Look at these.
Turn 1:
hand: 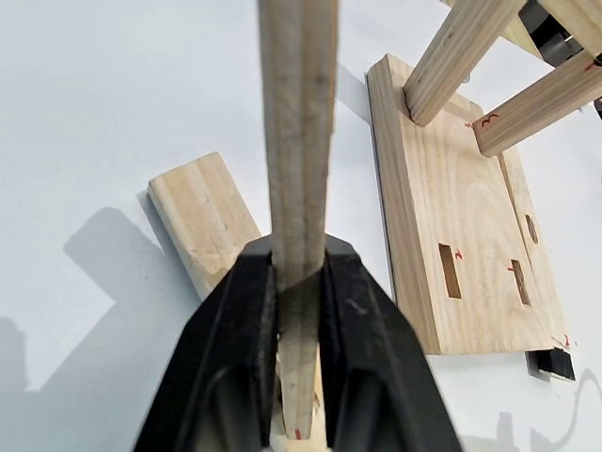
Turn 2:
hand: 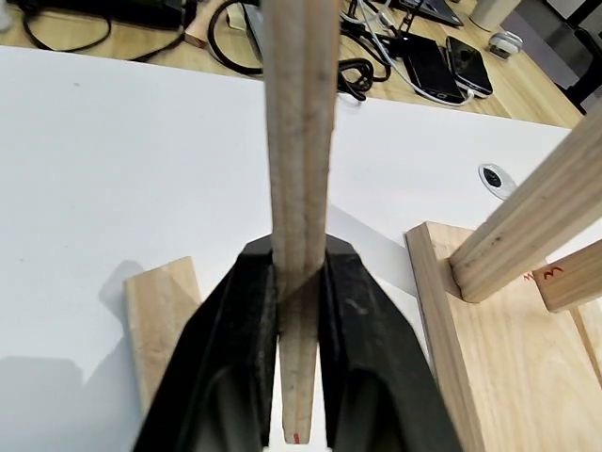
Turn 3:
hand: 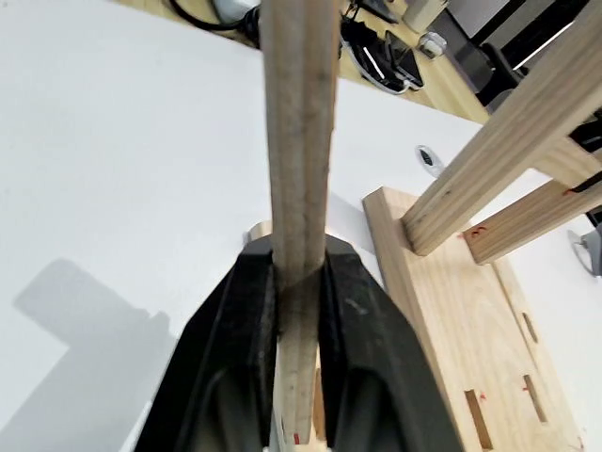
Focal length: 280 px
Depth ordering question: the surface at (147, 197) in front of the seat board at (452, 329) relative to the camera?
Yes.

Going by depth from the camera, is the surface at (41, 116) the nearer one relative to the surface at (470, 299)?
Yes.

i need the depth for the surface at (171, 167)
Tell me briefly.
Somewhere near 7.6 in.

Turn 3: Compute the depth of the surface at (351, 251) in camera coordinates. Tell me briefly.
Around 3.1 in.

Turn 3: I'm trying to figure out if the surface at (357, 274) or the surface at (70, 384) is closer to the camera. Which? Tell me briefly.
the surface at (357, 274)

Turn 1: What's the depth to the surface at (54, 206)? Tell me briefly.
It's roughly 4.8 in from the lens.

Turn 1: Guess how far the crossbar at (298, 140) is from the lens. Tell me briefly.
I'd say 2.0 in.

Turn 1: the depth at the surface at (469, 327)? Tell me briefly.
Roughly 7.2 in.

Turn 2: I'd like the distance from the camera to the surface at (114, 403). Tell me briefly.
Close to 5.6 in.

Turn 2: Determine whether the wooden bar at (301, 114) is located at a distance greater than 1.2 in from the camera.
Yes.

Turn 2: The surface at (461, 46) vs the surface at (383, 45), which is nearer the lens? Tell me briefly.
The closer one is the surface at (383, 45).

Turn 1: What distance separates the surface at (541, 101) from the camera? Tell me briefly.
About 9.5 in.

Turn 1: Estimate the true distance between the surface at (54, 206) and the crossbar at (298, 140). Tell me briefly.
Approximately 5.0 in.

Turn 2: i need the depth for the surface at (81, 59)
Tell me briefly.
The camera is 9.4 in from the surface at (81, 59).

